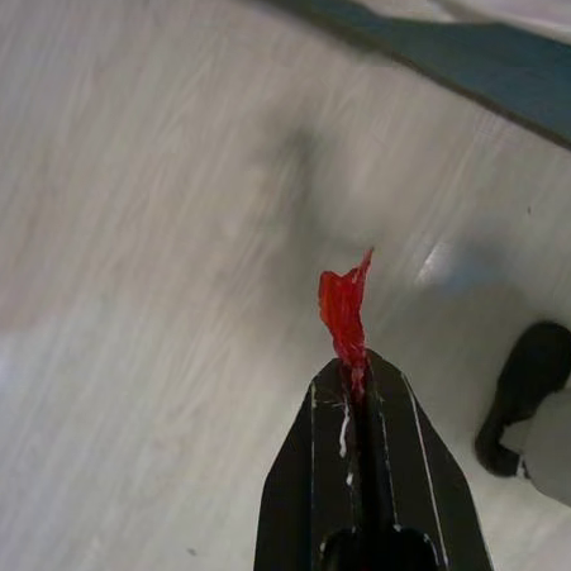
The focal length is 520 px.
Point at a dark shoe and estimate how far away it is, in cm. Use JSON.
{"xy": [526, 385], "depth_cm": 58.4}
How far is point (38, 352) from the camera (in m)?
0.763
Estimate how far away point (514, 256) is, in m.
0.595
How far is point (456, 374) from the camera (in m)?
0.616
